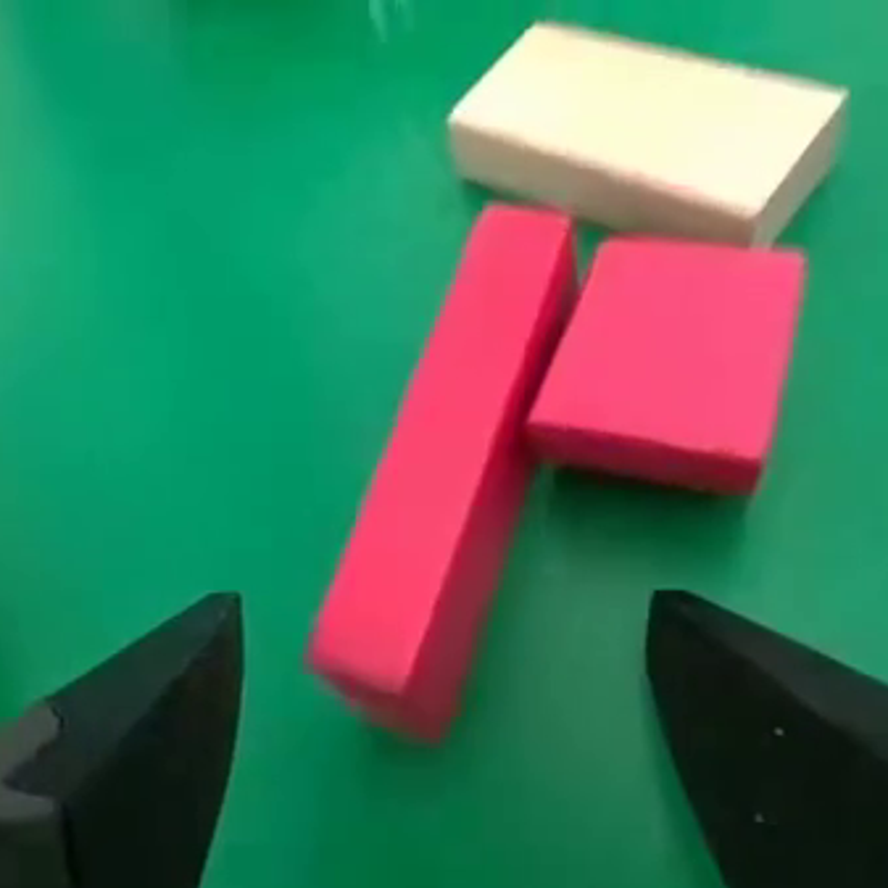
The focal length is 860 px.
For the fingers to line up with the tan block at (646, 130), the hand should shift 3.9 centimeters right.
From the hand's current position, the small red block at (670, 357) is to the right.
The along-axis distance from the fingertips to the small red block at (670, 357) works out to 2.0 centimeters.
Along the tool axis, the tan block at (646, 130) sits beyond the tool tip by 6.2 centimeters.
The gripper's remaining advance to be level with the long red bar at (441, 462) is 1.2 centimeters.
Seen from the wrist camera, the small red block at (670, 357) sits off the gripper axis vertically, at 3.1 centimeters up.
Relative to where the jaws point in the wrist view, the tan block at (646, 130) is 6.1 centimeters up.
